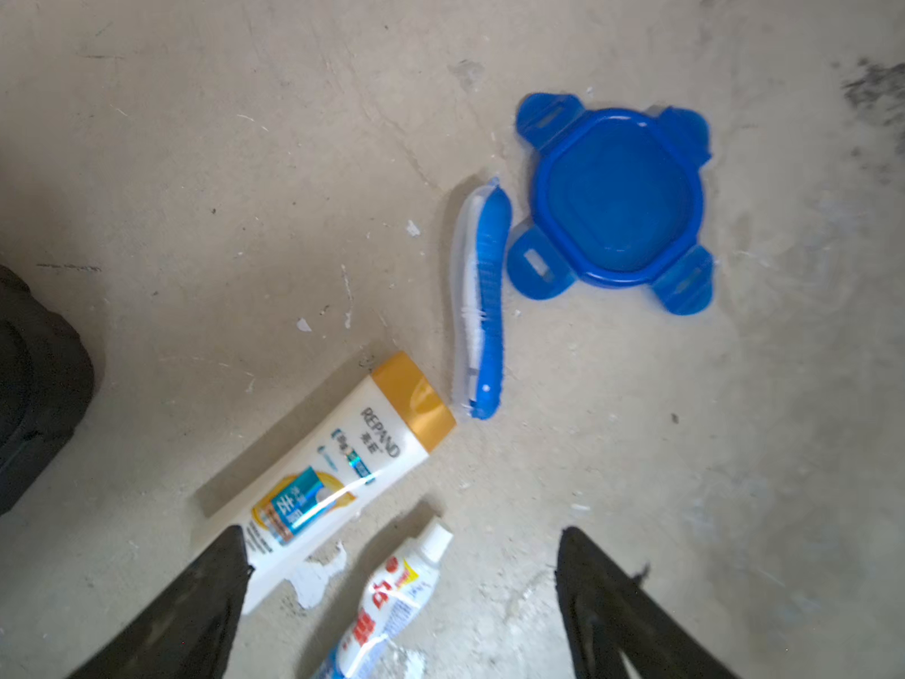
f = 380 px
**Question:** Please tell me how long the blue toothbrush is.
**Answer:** 10 cm

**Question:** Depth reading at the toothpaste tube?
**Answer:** 17 cm

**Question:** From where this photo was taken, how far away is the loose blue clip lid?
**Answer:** 19 cm

